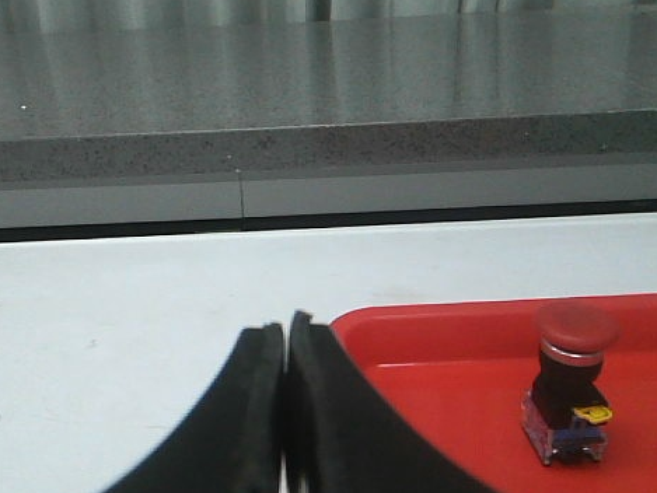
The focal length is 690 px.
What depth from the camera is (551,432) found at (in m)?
0.35

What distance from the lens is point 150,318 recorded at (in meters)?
0.50

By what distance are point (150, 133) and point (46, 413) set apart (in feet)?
0.87

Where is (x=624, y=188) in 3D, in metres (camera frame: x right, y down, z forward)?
(0.262, -0.052, 0.636)

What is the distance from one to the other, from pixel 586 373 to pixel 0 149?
48.6cm

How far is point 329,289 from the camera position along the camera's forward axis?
0.53m

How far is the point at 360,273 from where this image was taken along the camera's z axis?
1.820 ft

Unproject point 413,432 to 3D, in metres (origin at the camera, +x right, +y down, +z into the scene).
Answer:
(0.010, 0.021, 0.080)

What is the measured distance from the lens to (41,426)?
39.6cm

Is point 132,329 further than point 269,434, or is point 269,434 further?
point 132,329

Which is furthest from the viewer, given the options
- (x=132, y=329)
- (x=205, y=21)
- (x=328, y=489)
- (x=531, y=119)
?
(x=205, y=21)

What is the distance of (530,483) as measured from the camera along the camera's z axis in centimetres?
35.7

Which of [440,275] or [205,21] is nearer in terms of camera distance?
[440,275]

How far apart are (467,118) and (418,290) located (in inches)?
6.58

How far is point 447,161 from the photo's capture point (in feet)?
2.01

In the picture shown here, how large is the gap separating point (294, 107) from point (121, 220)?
7.60 inches

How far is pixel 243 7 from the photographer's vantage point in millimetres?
1104

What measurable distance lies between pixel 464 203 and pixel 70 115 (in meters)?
0.38

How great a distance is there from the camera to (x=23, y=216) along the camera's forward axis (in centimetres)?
60.8

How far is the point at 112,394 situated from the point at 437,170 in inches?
13.36

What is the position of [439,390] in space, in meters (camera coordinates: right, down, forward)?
(0.065, 0.085, 0.421)

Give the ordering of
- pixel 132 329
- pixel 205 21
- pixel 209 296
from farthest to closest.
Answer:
pixel 205 21 > pixel 209 296 > pixel 132 329

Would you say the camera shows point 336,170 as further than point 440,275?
Yes
